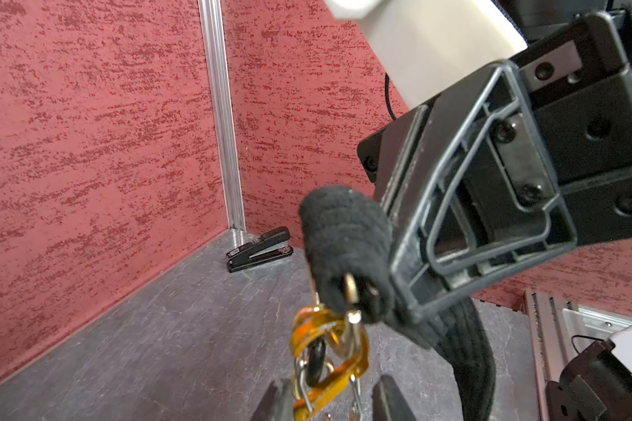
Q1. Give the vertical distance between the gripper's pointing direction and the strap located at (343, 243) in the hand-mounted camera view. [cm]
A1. 6 cm up.

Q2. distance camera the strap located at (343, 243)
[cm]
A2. 6 cm.

